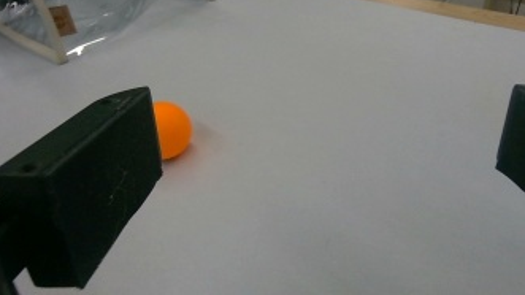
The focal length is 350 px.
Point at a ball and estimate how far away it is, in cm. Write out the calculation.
Pixel: (172, 129)
Edge pixels: (170, 102), (179, 156)
Size in the image = √((179 − 170)² + (156 − 102)²) = 55 px
Physical size ≈ 3.8 cm
Distance = focal length × physical size ÷ size in the image = 350 × 3.8 ÷ 55 = 24.2 cm
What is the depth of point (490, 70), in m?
0.318
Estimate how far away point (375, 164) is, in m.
0.231
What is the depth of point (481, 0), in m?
2.410
